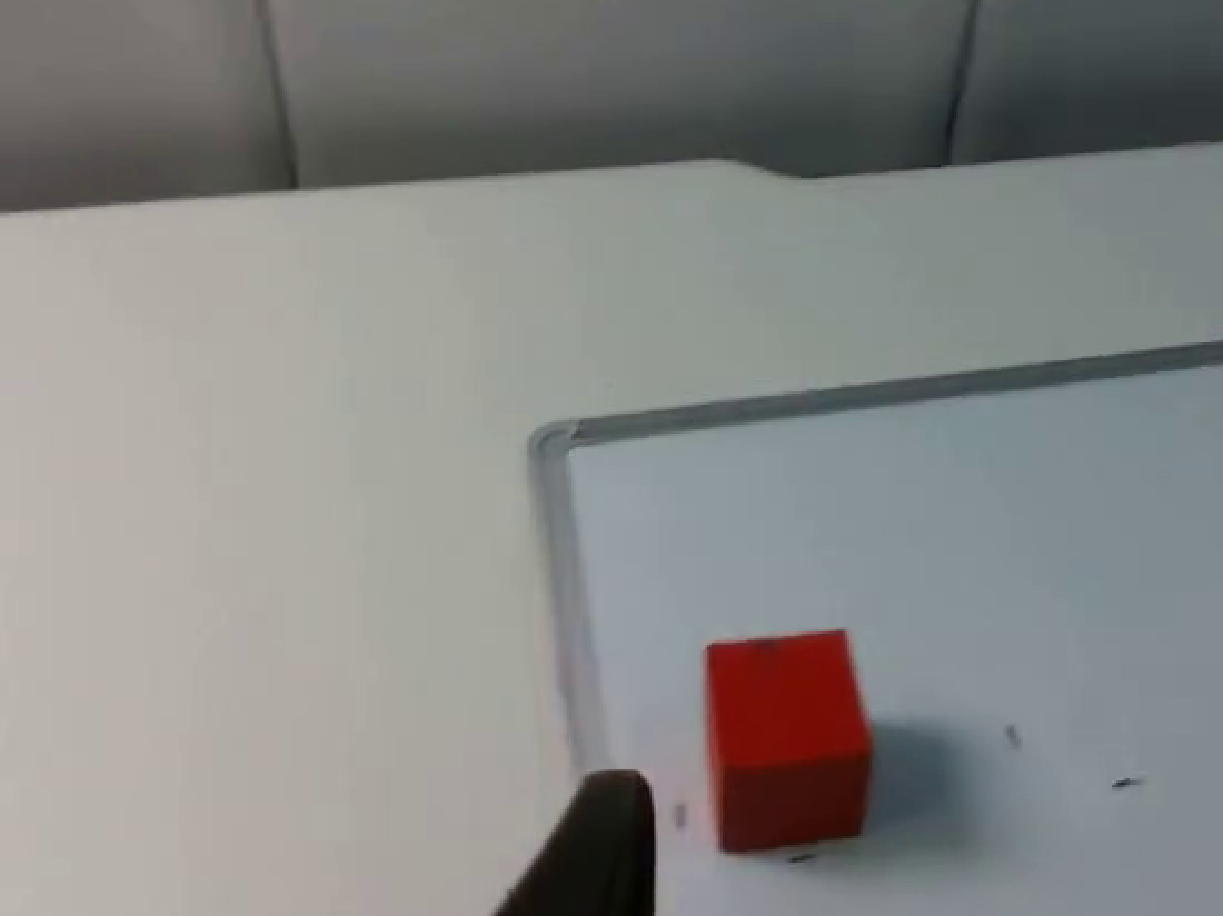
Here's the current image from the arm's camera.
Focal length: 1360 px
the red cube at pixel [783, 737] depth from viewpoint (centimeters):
43
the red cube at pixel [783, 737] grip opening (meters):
0.05
